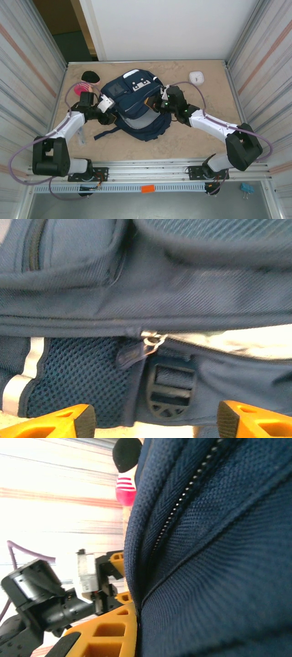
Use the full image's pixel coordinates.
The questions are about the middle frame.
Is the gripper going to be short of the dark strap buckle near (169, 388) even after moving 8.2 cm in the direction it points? no
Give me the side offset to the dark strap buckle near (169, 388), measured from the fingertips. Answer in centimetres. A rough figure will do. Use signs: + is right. 1
